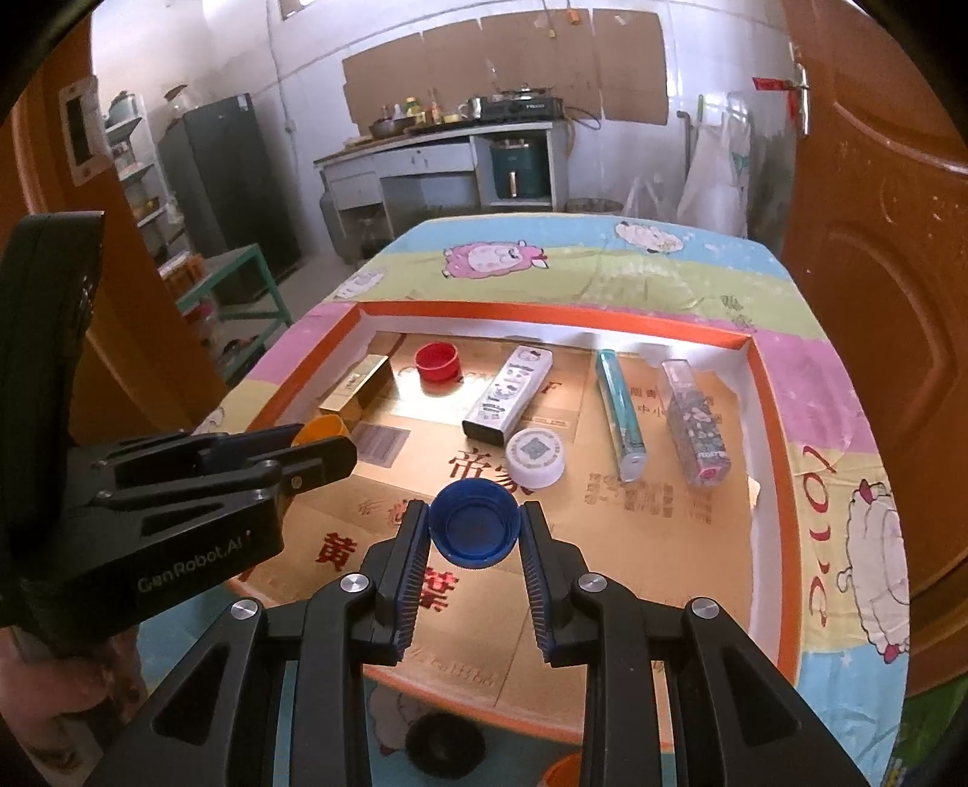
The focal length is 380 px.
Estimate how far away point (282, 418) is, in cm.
23.1
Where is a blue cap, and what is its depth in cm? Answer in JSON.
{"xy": [475, 531], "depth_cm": 12.0}
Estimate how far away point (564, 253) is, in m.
0.38
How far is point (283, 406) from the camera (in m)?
0.23
